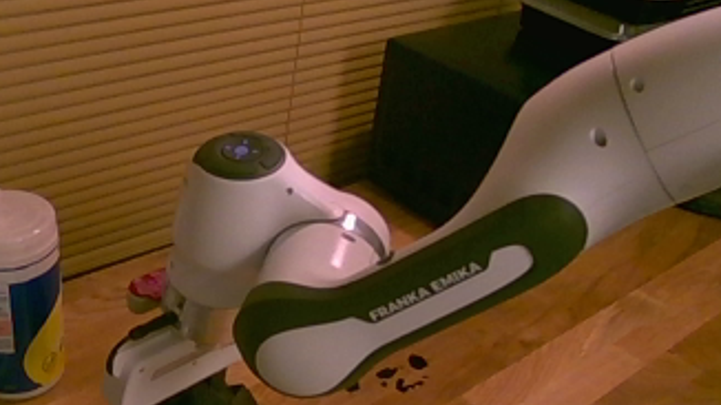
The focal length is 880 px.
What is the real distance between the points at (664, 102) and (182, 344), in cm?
42.3
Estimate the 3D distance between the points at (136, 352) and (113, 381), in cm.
4.1
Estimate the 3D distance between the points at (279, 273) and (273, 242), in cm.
6.2
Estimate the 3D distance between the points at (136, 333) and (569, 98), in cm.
38.2
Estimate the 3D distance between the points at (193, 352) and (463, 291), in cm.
29.3
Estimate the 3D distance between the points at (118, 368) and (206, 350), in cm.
9.0
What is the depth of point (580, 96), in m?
0.56
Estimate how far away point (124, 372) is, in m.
0.75
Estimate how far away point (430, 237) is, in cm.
58.2
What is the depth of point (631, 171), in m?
0.54
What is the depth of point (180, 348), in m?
0.77
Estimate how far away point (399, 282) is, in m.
0.58
